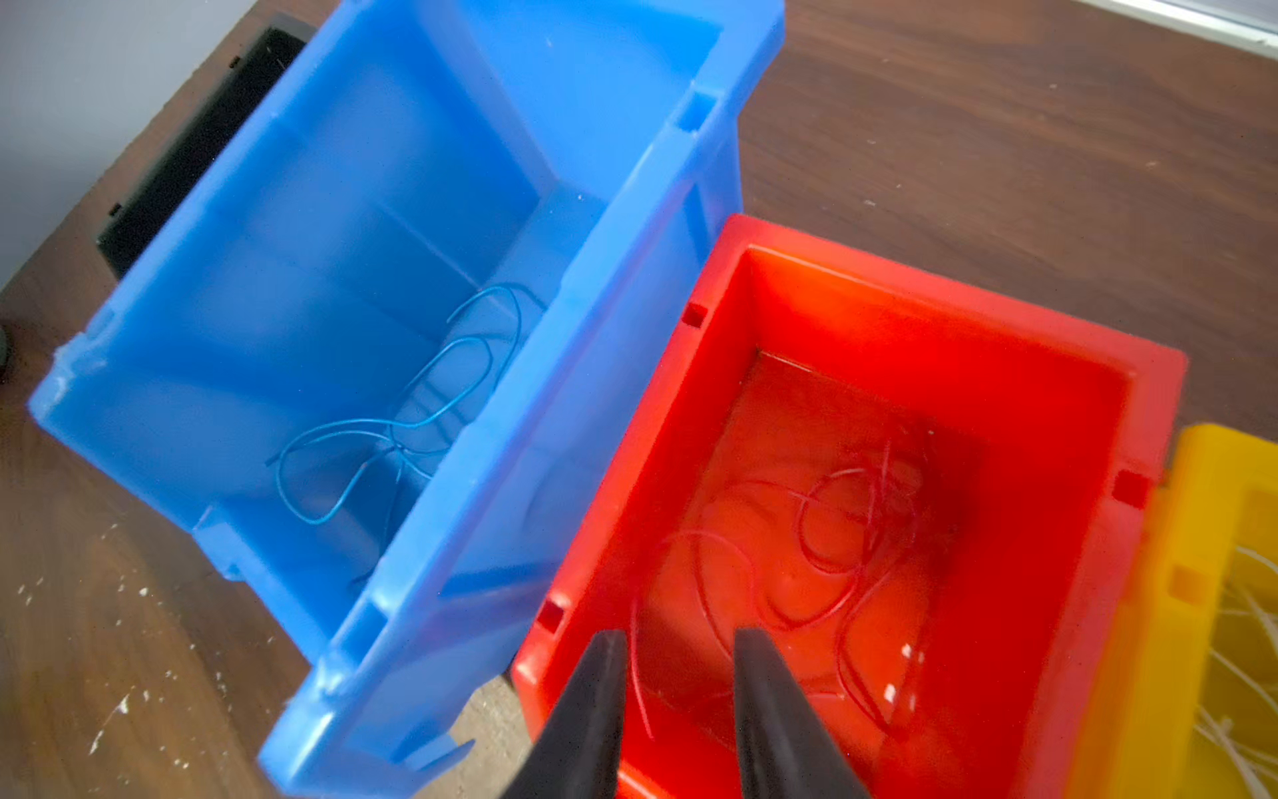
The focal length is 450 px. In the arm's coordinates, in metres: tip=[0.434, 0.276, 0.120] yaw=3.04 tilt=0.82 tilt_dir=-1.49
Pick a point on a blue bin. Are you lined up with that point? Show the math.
Blue bin: pixel (472, 145)
Spot straight below the gripper: (704, 616)
Error right in the image ~ -0.100 m
Error up in the image ~ 0.193 m
Image right, in the arm's axes = (cos(yaw), sin(yaw)) = (cos(3.04), sin(3.04)) = (-0.995, 0.101)
Image up, in the arm's axes = (-sin(yaw), cos(yaw)) = (-0.101, -0.995)
Move = error right * image right + error up * image up = -0.100 * (-0.995, 0.101) + 0.193 * (-0.101, -0.995) = (0.080, -0.202) m
Target = tip + move = (0.434, 0.276) + (0.080, -0.202) = (0.514, 0.074) m
Length of the move = sqrt(0.080**2 + (-0.202)**2) = 0.217 m
Lined up (within 0.02 m)? 0.217 >= 0.02, so no
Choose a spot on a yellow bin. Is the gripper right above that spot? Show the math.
Yellow bin: pixel (1187, 667)
Spot straight below the gripper: (704, 616)
Error right in the image ~ 0.108 m
Error up in the image ~ 0.000 m
Image right, in the arm's axes = (cos(yaw), sin(yaw)) = (cos(3.04), sin(3.04)) = (-0.995, 0.101)
Image up, in the arm's axes = (-sin(yaw), cos(yaw)) = (-0.101, -0.995)
Move = error right * image right + error up * image up = 0.108 * (-0.995, 0.101) + 0.000 * (-0.101, -0.995) = (-0.107, 0.011) m
Target = tip + move = (0.434, 0.276) + (-0.107, 0.011) = (0.327, 0.287) m
Length of the move = sqrt((-0.107)**2 + 0.011**2) = 0.108 m
Lined up (within 0.02 m)? 0.108 >= 0.02, so no
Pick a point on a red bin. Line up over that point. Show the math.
Red bin: pixel (885, 470)
Spot straight below the gripper: (704, 616)
Error right in the image ~ 0.075 m
Error up in the image ~ 0.053 m
Image right, in the arm's axes = (cos(yaw), sin(yaw)) = (cos(3.04), sin(3.04)) = (-0.995, 0.101)
Image up, in the arm's axes = (-sin(yaw), cos(yaw)) = (-0.101, -0.995)
Move = error right * image right + error up * image up = 0.075 * (-0.995, 0.101) + 0.053 * (-0.101, -0.995) = (-0.080, -0.045) m
Target = tip + move = (0.434, 0.276) + (-0.080, -0.045) = (0.354, 0.231) m
Length of the move = sqrt((-0.080)**2 + (-0.045)**2) = 0.092 m
Lined up already (within 0.02 m)? 0.092 >= 0.02, so no
